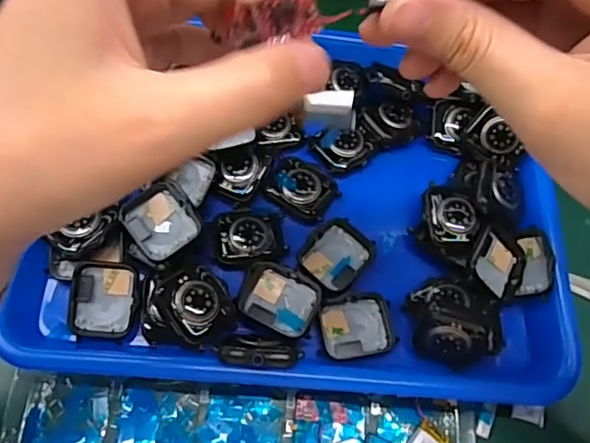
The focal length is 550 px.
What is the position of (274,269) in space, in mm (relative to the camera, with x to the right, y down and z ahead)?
(-12, 28, 322)

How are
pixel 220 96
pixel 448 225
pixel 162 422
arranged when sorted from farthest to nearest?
pixel 448 225, pixel 162 422, pixel 220 96

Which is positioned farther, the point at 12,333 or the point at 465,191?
the point at 465,191

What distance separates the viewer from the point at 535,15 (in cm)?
18.1

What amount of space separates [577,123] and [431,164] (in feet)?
0.75

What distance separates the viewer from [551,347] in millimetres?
324

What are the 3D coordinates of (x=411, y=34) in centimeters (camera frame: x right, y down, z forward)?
(3.3, -5.3, 15.6)

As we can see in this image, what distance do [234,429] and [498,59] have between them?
24.3 cm

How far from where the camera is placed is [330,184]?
35.7cm

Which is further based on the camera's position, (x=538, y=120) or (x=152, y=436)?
(x=152, y=436)

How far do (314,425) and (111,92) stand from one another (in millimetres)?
244

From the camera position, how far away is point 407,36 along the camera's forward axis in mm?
156

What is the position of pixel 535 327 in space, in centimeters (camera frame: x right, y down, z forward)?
(14.5, 6.4, 33.6)

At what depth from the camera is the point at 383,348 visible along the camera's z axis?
32.1 centimetres

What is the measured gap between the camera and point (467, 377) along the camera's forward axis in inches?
12.73

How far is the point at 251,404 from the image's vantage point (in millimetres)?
317

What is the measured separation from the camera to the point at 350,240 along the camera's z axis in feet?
1.13

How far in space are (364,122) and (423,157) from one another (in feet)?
0.16

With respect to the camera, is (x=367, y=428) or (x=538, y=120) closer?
(x=538, y=120)

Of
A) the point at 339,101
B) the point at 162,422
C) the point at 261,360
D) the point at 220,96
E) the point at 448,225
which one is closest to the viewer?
the point at 220,96

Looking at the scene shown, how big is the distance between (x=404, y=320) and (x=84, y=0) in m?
0.26

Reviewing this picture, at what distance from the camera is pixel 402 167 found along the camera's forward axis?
0.38 m

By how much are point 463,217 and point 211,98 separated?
24.6cm
